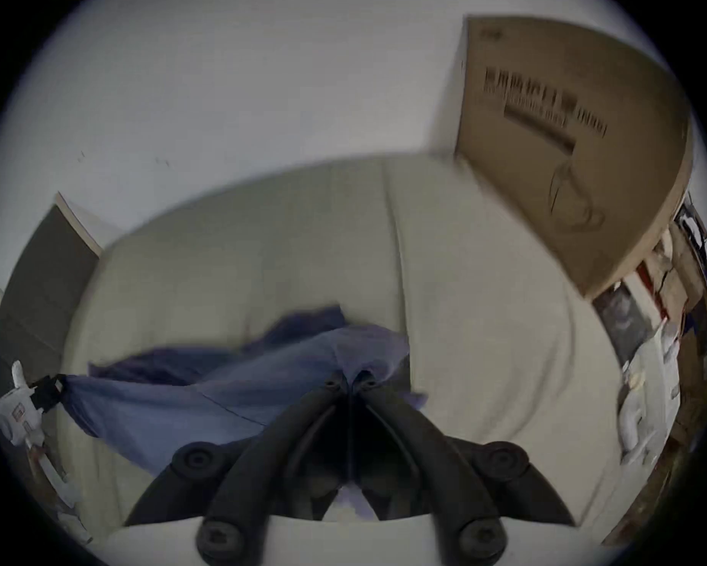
The spot at column 179, row 160 or the spot at column 456, row 371, farther from camera?
The spot at column 179, row 160.
How far back from the lens is the spot at column 241, row 326?
Around 0.260 m.
How far away from the viewer does the spot at column 331, row 397 sit?
Around 0.081 m.
What is the distance between the camera and the spot at column 435, row 215?
Around 0.359 m.
Depth estimate for the spot at column 187, row 221, please.
Around 0.431 m.
I'm wondering how far the spot at column 241, row 326 is from the spot at column 456, row 371.
Around 0.270 m.
From this vantage point, how far off is the spot at column 179, row 342?
Around 0.248 m.
need distance the spot at column 187, row 221 to the spot at column 179, row 342
Around 0.346 m.
